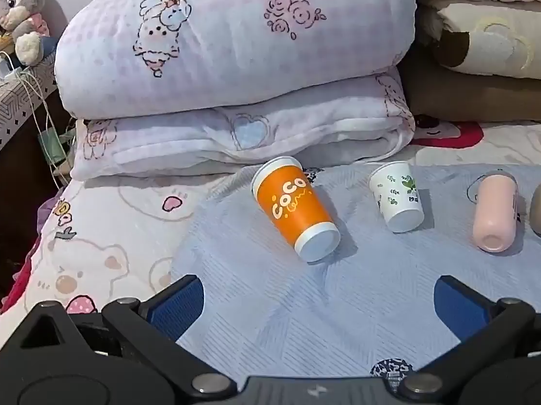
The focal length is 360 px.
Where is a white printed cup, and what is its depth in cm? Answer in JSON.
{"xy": [392, 182], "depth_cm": 47.9}
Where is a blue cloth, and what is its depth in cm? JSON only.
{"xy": [357, 311], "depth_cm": 40.6}
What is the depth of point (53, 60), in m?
1.001
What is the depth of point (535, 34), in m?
0.539
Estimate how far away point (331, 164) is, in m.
0.625
